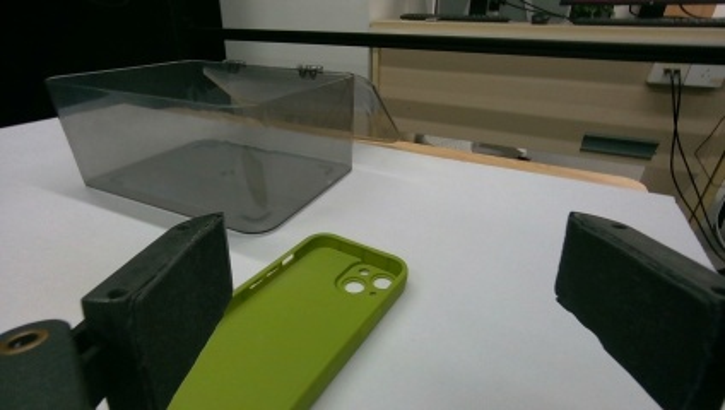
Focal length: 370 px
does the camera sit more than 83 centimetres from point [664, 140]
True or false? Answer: True
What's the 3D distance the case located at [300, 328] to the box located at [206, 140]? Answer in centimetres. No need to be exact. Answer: Approx. 15 centimetres
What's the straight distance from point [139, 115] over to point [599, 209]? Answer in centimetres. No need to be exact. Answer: Approx. 39 centimetres
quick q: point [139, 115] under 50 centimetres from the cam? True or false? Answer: True
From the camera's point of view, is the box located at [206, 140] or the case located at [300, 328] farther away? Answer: The box
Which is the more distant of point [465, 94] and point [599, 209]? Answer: Point [465, 94]
